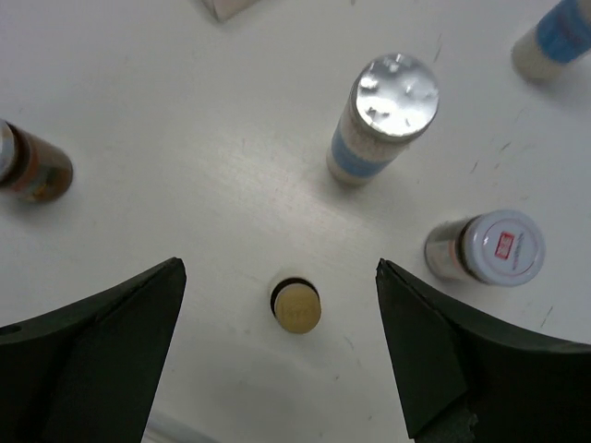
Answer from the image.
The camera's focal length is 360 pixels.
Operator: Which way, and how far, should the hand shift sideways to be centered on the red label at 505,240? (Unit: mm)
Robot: Right 173 millimetres.
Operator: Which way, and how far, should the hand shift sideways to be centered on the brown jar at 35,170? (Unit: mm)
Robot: Left 225 millimetres.
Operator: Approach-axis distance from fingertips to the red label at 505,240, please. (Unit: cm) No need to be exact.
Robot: 9 centimetres.
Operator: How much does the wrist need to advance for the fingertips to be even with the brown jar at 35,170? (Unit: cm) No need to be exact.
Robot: 16 centimetres.
